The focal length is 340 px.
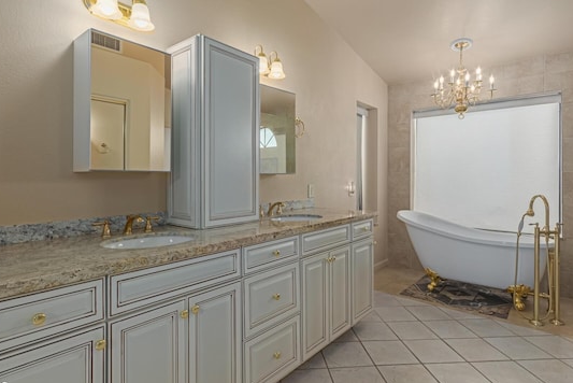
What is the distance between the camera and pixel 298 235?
6.54 ft

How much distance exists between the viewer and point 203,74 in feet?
6.06

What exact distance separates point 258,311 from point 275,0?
245 cm

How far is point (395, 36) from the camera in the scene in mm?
3370

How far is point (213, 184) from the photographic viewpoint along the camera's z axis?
6.32 feet

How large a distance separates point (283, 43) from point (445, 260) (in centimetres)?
261

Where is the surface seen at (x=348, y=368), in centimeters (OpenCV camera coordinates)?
(39, 112, 221)

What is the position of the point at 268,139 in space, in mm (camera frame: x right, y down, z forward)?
(-146, -407, 2611)

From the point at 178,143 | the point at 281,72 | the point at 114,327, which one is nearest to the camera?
the point at 114,327

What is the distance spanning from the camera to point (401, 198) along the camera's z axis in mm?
4443

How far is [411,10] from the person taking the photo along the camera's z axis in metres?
2.93

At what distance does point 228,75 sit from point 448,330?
2527 millimetres

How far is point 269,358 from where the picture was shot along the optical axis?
1.82 metres

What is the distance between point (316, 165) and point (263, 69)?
1077mm

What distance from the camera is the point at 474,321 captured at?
294cm

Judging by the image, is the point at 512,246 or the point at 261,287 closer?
the point at 261,287

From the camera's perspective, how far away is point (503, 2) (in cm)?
270

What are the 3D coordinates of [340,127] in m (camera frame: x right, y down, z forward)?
(0.57, -0.69, 3.62)

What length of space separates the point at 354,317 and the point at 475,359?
2.64 ft

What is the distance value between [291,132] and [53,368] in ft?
7.30

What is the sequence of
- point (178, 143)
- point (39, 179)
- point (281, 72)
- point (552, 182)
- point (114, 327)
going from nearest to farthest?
point (114, 327), point (39, 179), point (178, 143), point (281, 72), point (552, 182)

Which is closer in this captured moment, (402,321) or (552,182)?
(402,321)

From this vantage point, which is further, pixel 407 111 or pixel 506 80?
pixel 407 111
